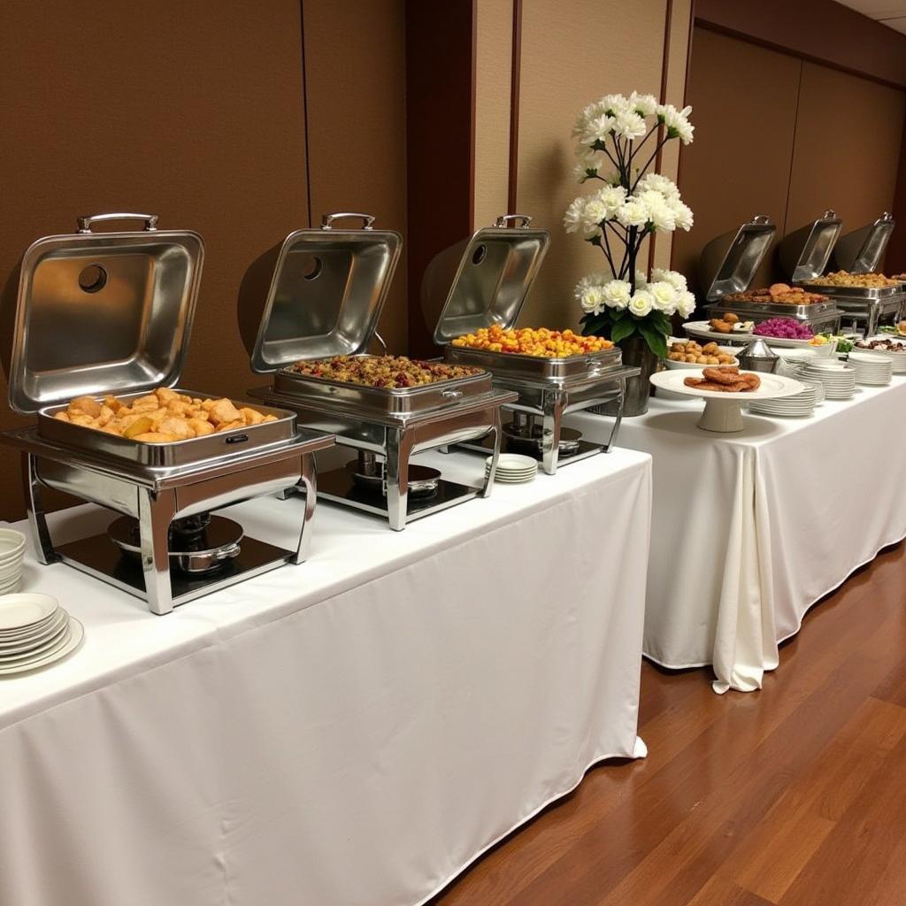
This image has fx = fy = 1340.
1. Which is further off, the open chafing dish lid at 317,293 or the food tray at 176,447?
Of the open chafing dish lid at 317,293 and the food tray at 176,447, the more remote from the camera is the open chafing dish lid.
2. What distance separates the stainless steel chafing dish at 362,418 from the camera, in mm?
The camera is separated from the stainless steel chafing dish at 362,418 by 2301 mm.
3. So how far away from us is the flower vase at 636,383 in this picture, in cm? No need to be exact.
From where the picture was taken, the flower vase at 636,383 is about 313 cm away.
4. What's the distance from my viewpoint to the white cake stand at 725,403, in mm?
The white cake stand at 725,403 has a depth from the camera of 2979 mm.
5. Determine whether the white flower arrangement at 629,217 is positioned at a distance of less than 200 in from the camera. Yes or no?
Yes.
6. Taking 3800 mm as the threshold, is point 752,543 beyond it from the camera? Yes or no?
No.
